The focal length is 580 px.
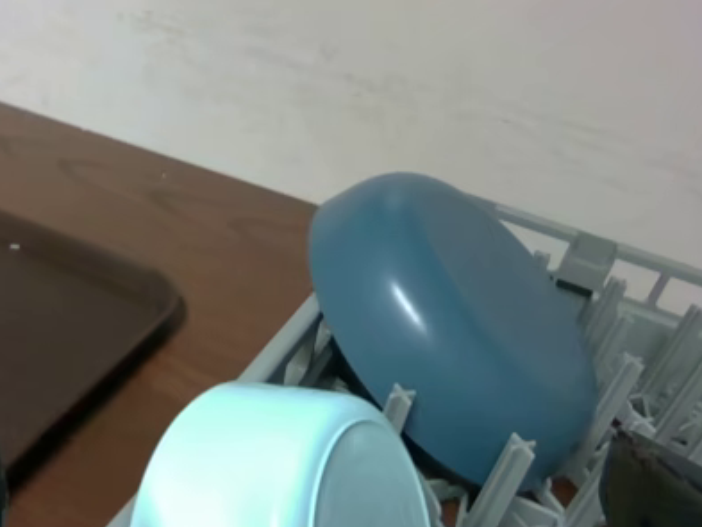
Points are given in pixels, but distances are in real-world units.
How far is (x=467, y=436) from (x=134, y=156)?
524mm

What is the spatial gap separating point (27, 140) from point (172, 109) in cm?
16.2

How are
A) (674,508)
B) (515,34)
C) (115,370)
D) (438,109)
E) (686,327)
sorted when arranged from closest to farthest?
1. (674,508)
2. (115,370)
3. (686,327)
4. (515,34)
5. (438,109)

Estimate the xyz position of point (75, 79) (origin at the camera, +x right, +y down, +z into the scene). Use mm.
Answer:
(-326, -218, 665)

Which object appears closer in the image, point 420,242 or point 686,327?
point 420,242

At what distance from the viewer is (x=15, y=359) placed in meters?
0.331

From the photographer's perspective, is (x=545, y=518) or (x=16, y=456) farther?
(x=545, y=518)

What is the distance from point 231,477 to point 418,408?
12.0cm

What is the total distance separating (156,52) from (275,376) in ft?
1.686

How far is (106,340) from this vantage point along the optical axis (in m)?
0.367

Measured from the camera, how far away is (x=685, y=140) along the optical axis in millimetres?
533

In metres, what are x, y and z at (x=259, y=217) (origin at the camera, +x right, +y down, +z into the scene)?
(-0.094, -0.047, 0.588)

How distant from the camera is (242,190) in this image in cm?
63.5

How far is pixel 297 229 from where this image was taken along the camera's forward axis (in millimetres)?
583

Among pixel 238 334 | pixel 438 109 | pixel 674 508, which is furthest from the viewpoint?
pixel 438 109

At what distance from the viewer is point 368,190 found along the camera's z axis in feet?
1.056

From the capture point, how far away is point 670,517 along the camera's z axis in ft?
0.278

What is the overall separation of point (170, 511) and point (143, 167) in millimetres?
537

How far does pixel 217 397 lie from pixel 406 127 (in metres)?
0.451

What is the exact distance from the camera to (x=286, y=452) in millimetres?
164

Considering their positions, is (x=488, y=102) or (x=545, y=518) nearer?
(x=545, y=518)

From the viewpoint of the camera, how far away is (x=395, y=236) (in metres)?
0.288

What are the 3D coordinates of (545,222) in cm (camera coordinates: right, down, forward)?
(15.2, -3.2, 46.9)
